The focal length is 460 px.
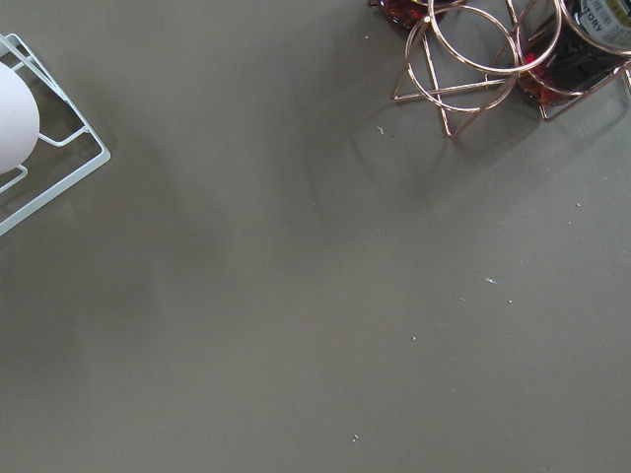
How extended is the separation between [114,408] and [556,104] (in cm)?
43.8

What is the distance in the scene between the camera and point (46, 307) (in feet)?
1.17

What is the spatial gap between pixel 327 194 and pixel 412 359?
0.493 feet

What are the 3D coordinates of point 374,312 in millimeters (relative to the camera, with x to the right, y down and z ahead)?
(47, 60, 370)

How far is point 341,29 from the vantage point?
407 mm

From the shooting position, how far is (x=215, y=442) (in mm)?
349

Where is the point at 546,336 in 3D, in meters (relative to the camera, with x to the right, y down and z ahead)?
(0.189, 0.080, 0.376)

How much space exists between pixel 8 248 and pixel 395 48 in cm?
36.4

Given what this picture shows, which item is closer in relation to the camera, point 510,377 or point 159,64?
point 510,377

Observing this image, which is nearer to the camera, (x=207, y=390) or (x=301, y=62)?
(x=207, y=390)

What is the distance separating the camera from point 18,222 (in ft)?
1.20

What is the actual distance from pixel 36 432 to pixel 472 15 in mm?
503

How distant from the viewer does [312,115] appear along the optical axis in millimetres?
394

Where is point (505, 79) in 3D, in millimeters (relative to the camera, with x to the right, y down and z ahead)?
(166, -141, 403)

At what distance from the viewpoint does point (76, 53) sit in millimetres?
390

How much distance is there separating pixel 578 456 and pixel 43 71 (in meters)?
0.54

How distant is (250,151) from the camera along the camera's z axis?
1.265 ft

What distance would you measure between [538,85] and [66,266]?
40.7 centimetres

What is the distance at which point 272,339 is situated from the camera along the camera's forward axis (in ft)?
1.19

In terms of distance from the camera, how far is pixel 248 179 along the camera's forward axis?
1.253 ft

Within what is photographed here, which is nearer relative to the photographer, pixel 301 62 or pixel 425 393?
pixel 425 393
